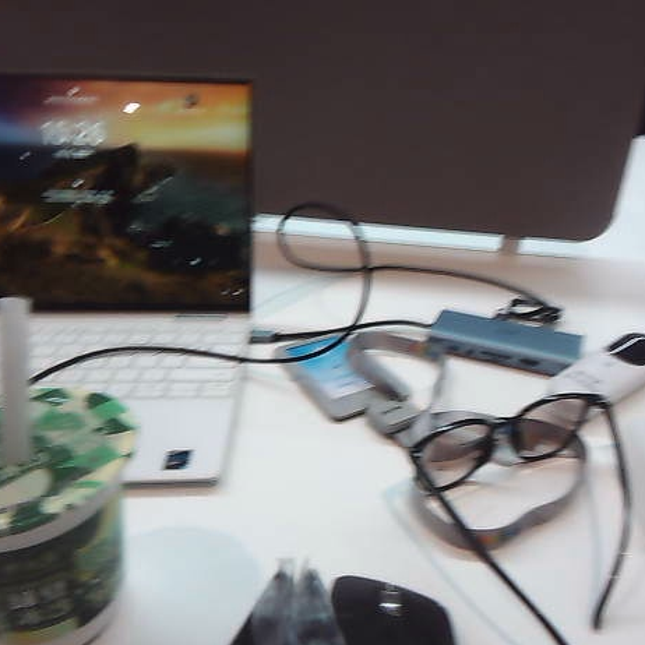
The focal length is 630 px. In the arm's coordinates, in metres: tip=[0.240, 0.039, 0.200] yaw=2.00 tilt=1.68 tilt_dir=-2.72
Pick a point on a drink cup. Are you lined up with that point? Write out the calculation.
Drink cup: at (24, 536)
Going straight down, the gripper lands: below the picture
Gap right in the picture ≈ -0.107 m
Gap up in the picture ≈ 0.096 m
Picture right, in the arm's axes = (cos(yaw), sin(yaw)) = (cos(2.00), sin(2.00)) = (-0.416, 0.909)
Picture up, in the arm's axes = (-sin(yaw), cos(yaw)) = (-0.909, -0.416)
Move = gap right × picture right + gap up × picture up = -0.107 × (-0.416, 0.909) + 0.096 × (-0.909, -0.416) = (-0.043, -0.137) m
Goal = tip + move = (0.240, 0.039) + (-0.043, -0.137) = (0.197, -0.098) m
Distance to move = √((-0.043)² + (-0.137)²) = 0.144 m
Lined up (within 0.02 m)? 0.144 ≥ 0.02, so no
